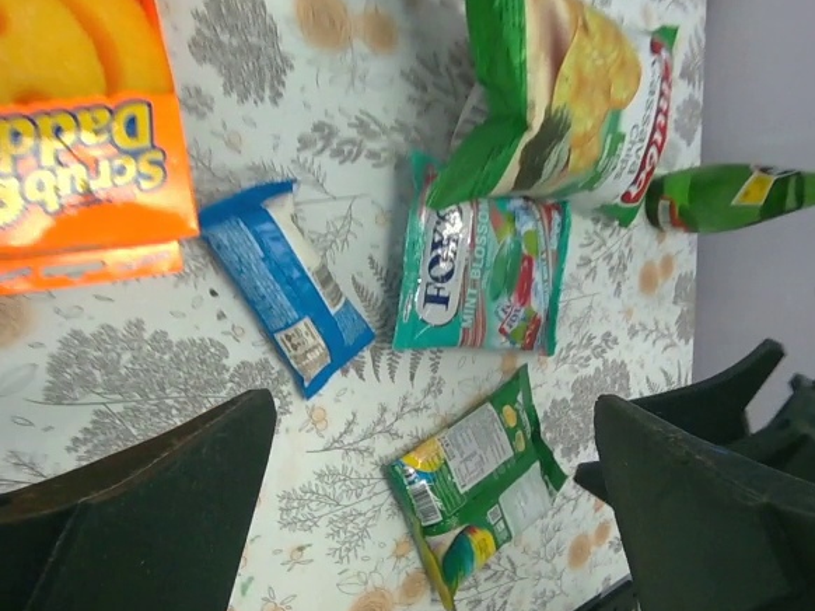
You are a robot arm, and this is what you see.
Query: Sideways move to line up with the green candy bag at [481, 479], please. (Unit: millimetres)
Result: 35 to the right
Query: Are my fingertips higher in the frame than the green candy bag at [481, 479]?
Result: yes
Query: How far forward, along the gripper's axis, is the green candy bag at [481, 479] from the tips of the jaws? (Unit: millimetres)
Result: 110
